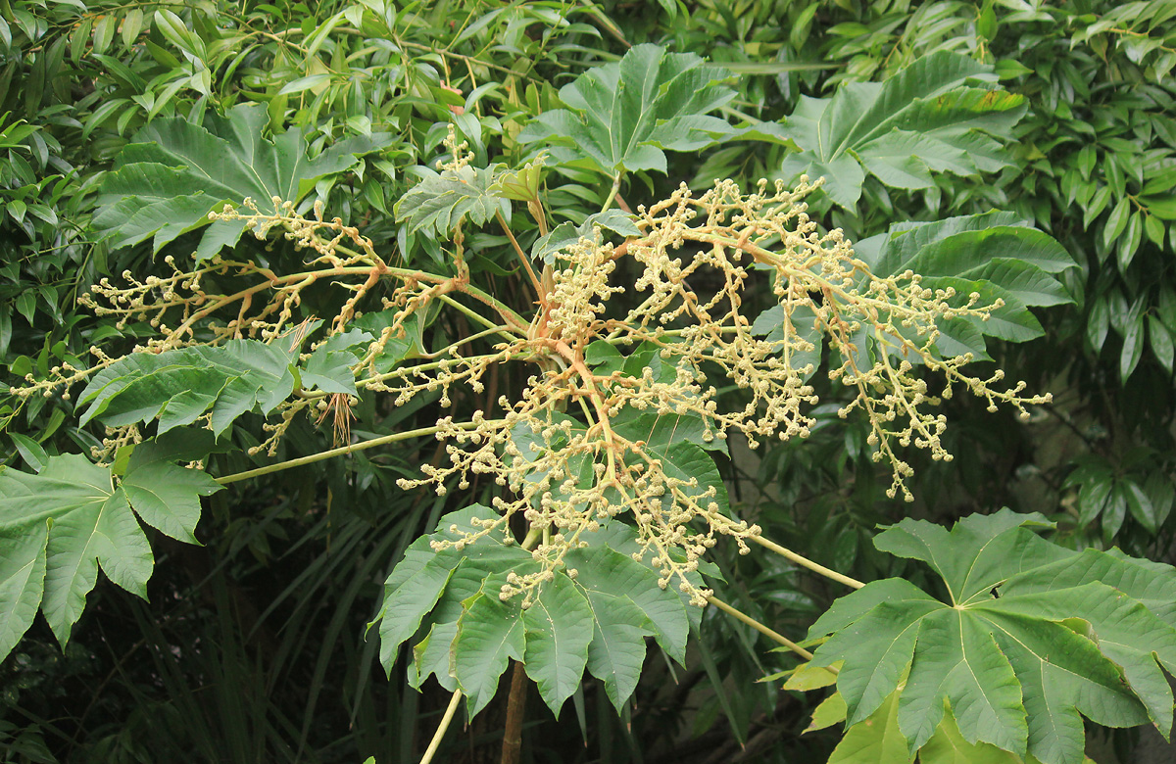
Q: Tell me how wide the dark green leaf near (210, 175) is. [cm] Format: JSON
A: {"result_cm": 35.4}
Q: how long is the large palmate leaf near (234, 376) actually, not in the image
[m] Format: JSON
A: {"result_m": 0.345}
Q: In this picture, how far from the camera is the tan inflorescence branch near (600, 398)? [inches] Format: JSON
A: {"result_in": 47.2}
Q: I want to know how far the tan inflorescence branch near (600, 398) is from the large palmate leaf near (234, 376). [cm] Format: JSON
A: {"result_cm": 37.4}
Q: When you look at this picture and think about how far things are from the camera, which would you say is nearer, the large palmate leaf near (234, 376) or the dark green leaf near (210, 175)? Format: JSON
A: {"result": "large palmate leaf"}
